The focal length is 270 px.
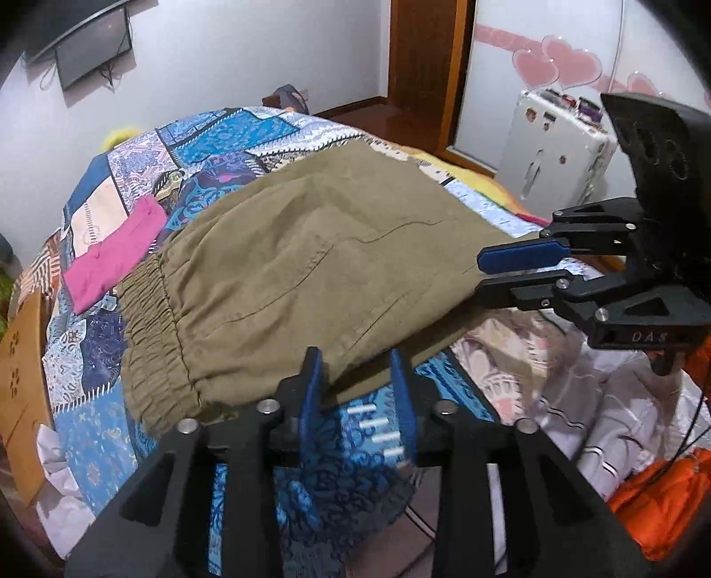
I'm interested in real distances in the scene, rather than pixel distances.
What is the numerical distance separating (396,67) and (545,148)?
1792 mm

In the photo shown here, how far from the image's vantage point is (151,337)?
0.494 feet

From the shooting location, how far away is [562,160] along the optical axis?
0.661m

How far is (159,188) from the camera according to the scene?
1.393 ft

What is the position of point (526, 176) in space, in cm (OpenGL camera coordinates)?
(65.9, 43.2, -85.3)

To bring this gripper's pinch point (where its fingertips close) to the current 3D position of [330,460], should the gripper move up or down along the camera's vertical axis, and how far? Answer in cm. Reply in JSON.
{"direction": "down", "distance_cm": 5.2}

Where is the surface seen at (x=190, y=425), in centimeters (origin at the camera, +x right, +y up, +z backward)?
(-4.9, -4.1, -6.2)

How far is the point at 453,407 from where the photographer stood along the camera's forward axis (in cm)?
7.5

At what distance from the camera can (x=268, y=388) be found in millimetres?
131

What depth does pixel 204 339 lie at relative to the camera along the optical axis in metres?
0.147

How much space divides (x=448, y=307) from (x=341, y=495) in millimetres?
118

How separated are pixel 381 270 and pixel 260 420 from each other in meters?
0.122

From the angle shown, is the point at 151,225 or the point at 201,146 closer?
the point at 151,225

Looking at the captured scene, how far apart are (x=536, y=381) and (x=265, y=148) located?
525 mm

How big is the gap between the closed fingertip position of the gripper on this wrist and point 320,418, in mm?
39

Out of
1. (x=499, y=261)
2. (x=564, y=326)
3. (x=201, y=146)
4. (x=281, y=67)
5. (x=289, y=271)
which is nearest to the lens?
(x=499, y=261)

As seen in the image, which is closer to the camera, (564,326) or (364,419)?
(364,419)

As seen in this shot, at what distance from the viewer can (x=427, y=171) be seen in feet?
1.290

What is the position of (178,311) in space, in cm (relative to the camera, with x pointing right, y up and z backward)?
(-12.6, -1.7, -16.2)

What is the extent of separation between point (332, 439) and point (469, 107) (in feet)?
5.136

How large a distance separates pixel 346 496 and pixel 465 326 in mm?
131

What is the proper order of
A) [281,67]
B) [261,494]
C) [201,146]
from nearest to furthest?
[261,494], [201,146], [281,67]

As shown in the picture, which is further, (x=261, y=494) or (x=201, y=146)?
(x=201, y=146)

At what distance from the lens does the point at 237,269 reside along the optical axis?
183 millimetres

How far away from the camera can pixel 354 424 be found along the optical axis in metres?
0.128

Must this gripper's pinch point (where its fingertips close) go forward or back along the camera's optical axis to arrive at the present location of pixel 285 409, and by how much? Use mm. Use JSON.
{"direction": "back", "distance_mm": 51}

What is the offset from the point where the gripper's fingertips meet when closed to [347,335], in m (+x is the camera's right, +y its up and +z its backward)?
(-0.005, 0.010, -0.009)
